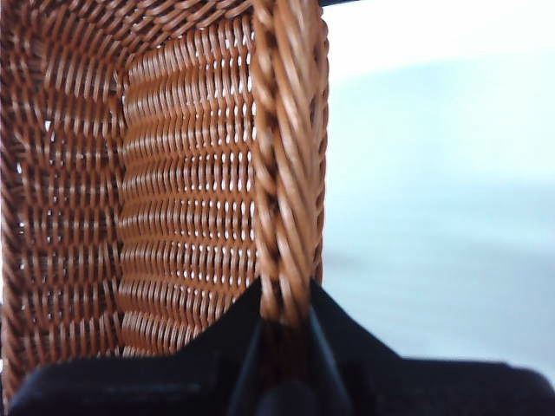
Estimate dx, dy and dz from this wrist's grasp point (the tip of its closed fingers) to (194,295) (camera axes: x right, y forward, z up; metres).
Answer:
(-0.046, 0.070, -0.020)

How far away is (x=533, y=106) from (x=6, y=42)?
350 millimetres

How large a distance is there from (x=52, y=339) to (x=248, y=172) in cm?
15.1

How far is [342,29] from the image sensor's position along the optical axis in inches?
16.65

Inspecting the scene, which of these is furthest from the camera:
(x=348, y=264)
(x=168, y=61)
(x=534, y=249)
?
(x=348, y=264)

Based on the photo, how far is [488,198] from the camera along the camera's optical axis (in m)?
0.29

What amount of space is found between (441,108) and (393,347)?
0.651 ft

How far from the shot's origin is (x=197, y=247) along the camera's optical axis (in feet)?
0.67

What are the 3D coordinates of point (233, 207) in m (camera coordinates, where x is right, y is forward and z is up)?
(-0.025, 0.189, 0.000)

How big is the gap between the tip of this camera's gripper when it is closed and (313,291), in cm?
2.5

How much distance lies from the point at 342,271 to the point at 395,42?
0.23m

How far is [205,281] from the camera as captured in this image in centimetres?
19.9

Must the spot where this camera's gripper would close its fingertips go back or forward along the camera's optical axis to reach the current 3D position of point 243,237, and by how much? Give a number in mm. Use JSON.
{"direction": "forward", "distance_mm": 51}

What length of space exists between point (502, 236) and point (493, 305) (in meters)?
0.05

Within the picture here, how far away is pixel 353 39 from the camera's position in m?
0.41

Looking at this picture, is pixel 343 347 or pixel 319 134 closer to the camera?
pixel 343 347

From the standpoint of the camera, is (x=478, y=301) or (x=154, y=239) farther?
(x=478, y=301)

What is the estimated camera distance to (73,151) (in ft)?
0.78

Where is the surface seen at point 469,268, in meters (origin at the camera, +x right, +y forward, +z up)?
(0.131, 0.277, -0.043)

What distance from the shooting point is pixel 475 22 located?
1.137 ft

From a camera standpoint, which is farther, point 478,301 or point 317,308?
point 478,301

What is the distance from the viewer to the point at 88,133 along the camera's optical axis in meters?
0.24

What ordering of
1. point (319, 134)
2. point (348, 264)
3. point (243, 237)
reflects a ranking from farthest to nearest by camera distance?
1. point (348, 264)
2. point (243, 237)
3. point (319, 134)

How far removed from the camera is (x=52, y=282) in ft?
0.74

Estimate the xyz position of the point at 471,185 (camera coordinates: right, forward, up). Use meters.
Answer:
(0.141, 0.297, 0.016)

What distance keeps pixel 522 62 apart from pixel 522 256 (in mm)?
160

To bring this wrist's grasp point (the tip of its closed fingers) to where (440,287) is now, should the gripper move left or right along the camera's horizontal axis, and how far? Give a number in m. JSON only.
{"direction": "right", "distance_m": 0.112}
